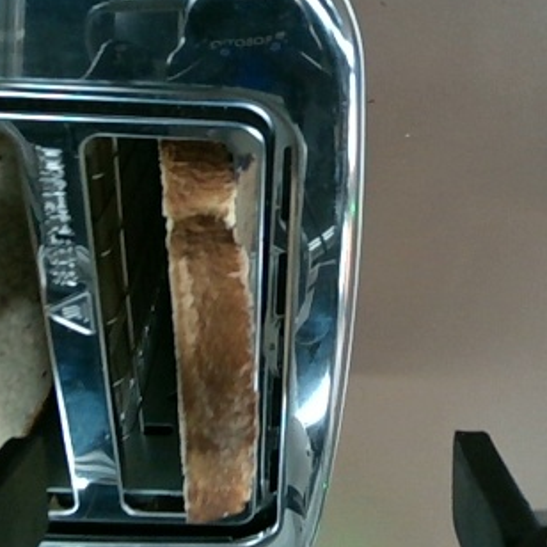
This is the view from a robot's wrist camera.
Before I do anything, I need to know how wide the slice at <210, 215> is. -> 0.02 metres
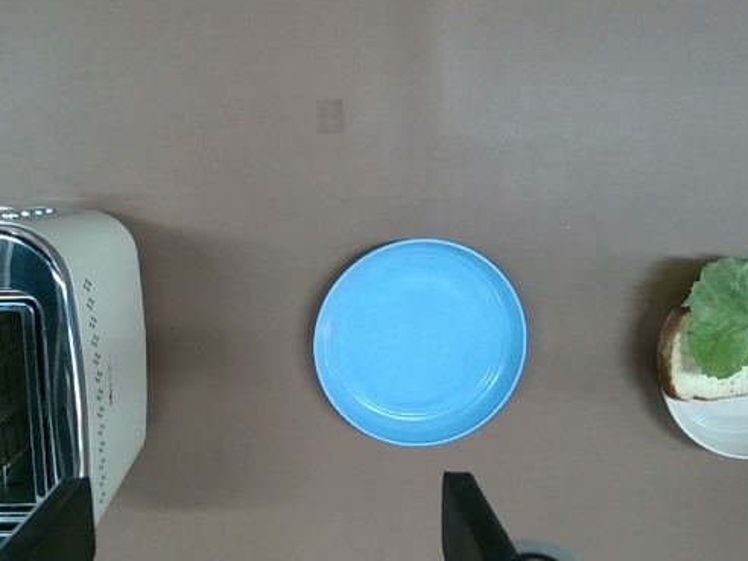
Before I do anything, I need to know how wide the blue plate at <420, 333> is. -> 0.20 metres
